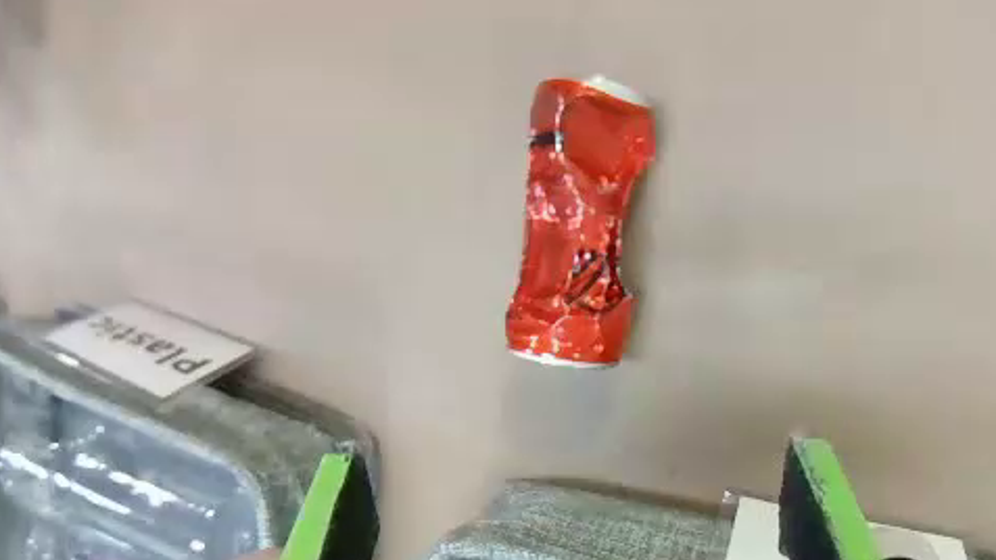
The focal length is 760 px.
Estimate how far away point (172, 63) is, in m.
0.442
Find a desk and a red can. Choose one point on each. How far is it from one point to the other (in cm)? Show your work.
Desk: pixel (974, 170), depth ≈ 30.9 cm
Red can: pixel (581, 222), depth ≈ 31.8 cm
Gap in the image plane ≈ 18.3 cm
Depth gap = 31.8 − 30.9 = 0.9 cm
Straight-line distance = √(gap in the image plane² + depth gap²) = √(18.3² + 0.9²) = 18.3 cm
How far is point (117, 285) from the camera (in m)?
0.443
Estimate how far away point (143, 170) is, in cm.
44.3
